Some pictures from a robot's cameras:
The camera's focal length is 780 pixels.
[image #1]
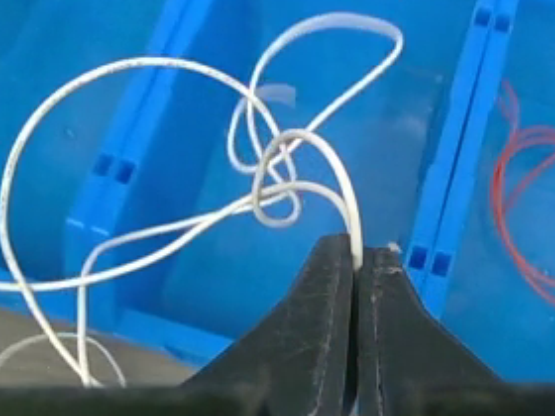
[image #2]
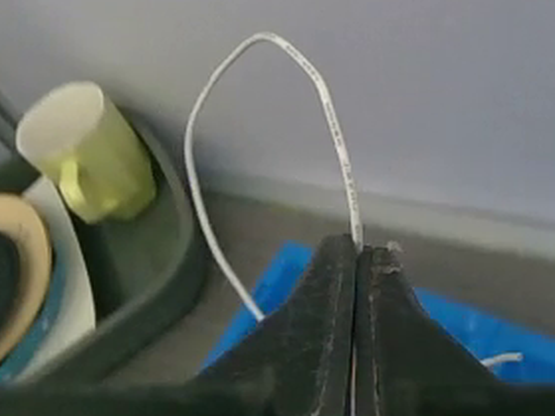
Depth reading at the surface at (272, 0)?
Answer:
The depth of the surface at (272, 0) is 501 mm.
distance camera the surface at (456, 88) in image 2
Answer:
The surface at (456, 88) in image 2 is at a depth of 485 mm.
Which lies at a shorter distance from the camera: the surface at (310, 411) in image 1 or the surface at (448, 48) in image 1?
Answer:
Of the surface at (310, 411) in image 1 and the surface at (448, 48) in image 1, the camera is closer to the surface at (310, 411) in image 1.
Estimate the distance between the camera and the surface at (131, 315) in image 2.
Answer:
Relative to the camera, the surface at (131, 315) in image 2 sits at a depth of 584 mm.
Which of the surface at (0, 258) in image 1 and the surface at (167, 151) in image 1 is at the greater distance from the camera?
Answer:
Comparing the surface at (167, 151) in image 1 and the surface at (0, 258) in image 1, the more distant object is the surface at (0, 258) in image 1.
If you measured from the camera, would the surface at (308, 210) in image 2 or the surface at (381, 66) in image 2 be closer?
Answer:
Comparing how far the surface at (308, 210) in image 2 and the surface at (381, 66) in image 2 are from the camera, the nearer is the surface at (381, 66) in image 2.
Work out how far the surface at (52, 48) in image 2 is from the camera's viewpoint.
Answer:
The estimated depth of the surface at (52, 48) in image 2 from the camera is 693 mm.
